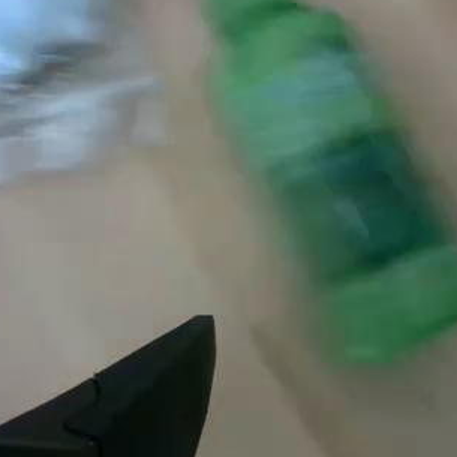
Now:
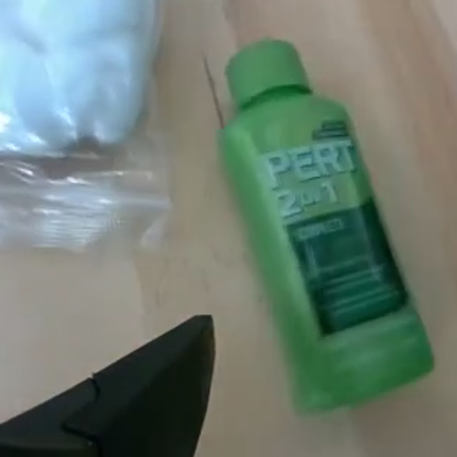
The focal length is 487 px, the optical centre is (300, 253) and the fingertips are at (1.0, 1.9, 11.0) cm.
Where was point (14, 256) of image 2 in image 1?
[19, 183]
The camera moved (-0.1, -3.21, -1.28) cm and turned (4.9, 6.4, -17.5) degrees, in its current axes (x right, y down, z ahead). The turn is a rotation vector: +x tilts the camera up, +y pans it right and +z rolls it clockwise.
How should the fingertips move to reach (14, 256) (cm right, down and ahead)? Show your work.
In image 1: (19, 183)
Lens distortion: small
Without the rotation = (19, 183) rotated by (-4.9, -6.4, 17.5) degrees = (-22, 127)
Parallax in y = 127 − 256 = -129 px
Pixels from centre = 127 − 253 = -126 px
Depth = (focal length × move down − pixels from centre × move ahead) ÷ parallax = (487 × (-3.21) − (-126) × (-1.28)) ÷ (-129) = (-1563.27 − 161.28) ÷ (-129) = -1724.55 ÷ (-129) = 13.4 cm
Right of the camera = (x − centre x) × depth ÷ focal length = (14 − 300) × 13.4 ÷ 487 = -7.9 cm
Down from the camera = (y − centre y) × depth ÷ focal length = (256 − 253) × 13.4 ÷ 487 = 0.1 cm
From the fingertips = (right, down, depth) − fingertips = (-7.9, 0.1, 13.4) − (1.0, 1.9, 11.0) = (-8.9, -1.8, 2.4) cm
Would closing now pinch that exact spot? no
